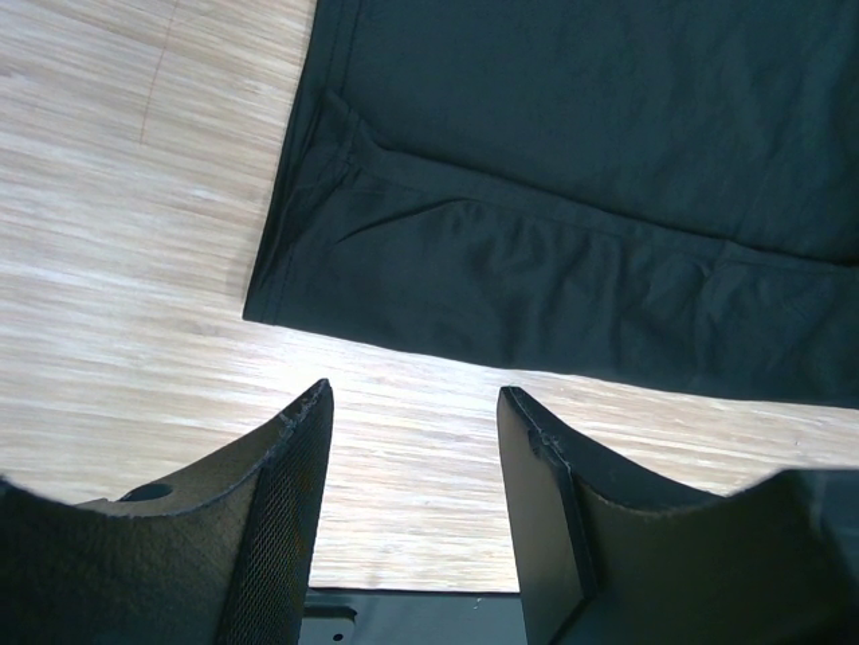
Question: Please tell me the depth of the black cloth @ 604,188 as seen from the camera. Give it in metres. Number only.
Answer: 0.290

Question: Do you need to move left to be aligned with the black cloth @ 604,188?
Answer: no

